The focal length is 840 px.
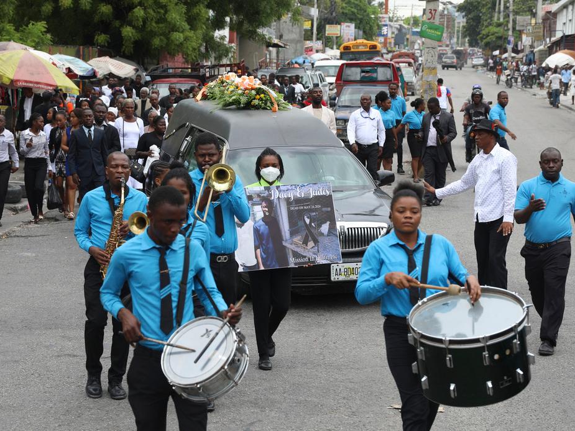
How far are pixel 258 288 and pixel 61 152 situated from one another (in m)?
7.92

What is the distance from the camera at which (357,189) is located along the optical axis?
993 centimetres

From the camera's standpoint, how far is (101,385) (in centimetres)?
652

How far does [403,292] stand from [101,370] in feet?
9.50

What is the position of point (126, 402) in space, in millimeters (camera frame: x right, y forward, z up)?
(-1210, 6305, -1409)

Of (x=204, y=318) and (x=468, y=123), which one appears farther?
(x=468, y=123)

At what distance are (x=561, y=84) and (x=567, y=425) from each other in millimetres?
43364

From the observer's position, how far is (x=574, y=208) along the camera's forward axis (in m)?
7.41

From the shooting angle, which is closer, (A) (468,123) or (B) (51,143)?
(B) (51,143)

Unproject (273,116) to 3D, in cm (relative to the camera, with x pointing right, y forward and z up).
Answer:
(-18, 1052, 124)

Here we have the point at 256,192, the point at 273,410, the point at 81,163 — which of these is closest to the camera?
the point at 273,410

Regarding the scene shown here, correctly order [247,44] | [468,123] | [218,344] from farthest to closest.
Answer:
1. [247,44]
2. [468,123]
3. [218,344]

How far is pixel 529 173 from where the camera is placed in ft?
62.6

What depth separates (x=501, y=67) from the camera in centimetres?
6449

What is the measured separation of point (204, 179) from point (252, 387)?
182 cm

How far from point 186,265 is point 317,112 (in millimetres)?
11028

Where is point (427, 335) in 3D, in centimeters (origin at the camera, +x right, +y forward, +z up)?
(70, 420, -60)

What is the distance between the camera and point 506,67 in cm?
7512

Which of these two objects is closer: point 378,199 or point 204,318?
point 204,318

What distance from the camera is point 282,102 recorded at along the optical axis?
11.2m

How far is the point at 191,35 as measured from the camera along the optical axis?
3013cm

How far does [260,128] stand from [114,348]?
4408 mm

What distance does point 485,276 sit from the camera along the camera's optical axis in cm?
834
